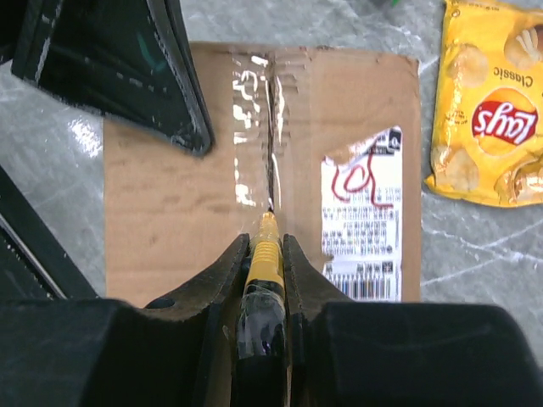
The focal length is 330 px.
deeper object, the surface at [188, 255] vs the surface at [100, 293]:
surface at [100, 293]
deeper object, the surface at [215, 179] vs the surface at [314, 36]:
surface at [314, 36]
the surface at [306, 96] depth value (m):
0.192
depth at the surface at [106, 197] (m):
0.184
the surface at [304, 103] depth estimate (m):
0.192
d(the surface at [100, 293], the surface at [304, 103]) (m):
0.310
